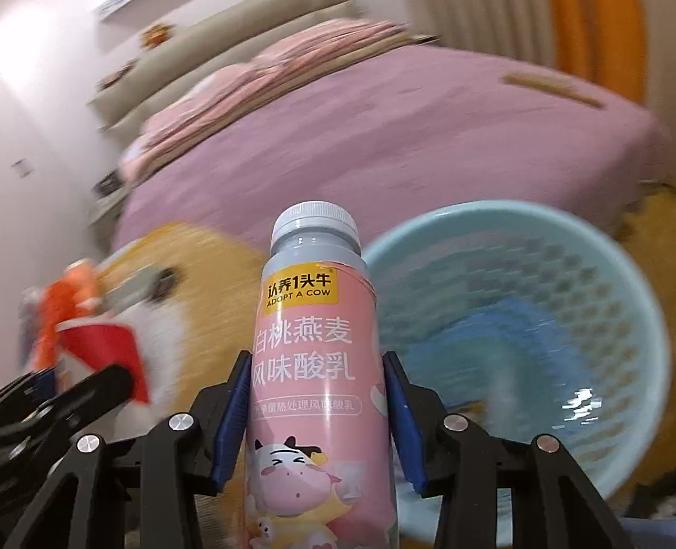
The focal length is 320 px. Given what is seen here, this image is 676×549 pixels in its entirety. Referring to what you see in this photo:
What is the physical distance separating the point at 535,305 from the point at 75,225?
7.837ft

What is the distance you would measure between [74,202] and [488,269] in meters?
2.482

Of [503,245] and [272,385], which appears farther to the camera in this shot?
[503,245]

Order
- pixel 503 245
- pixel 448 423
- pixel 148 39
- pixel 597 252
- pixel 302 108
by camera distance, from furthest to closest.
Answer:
pixel 148 39
pixel 302 108
pixel 503 245
pixel 597 252
pixel 448 423

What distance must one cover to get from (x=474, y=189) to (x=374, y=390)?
53.1cm

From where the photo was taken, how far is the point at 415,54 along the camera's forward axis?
1.269 metres

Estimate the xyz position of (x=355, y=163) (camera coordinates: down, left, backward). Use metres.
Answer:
(-0.255, -0.041, -0.719)

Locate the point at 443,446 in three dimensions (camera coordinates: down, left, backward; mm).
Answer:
(45, -28, -73)

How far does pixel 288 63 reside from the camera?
4.444 feet

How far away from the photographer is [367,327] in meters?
0.114

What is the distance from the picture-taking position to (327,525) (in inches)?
2.71

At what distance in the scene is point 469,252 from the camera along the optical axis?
11.54 inches

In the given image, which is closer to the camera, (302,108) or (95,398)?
(95,398)

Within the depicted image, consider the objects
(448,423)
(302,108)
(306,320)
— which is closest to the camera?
(448,423)

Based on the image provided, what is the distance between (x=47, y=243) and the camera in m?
1.283

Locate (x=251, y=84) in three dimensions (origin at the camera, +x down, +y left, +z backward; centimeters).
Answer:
(-93.6, 41.0, -135.9)

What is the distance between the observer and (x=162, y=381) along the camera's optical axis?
238mm

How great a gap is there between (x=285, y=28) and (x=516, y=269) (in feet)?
7.025

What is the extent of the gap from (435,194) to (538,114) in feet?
1.408

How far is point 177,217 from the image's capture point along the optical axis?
89.5cm

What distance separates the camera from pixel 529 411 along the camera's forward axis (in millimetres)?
278

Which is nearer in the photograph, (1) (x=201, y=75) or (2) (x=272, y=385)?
(2) (x=272, y=385)

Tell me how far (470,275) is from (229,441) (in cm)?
29.2
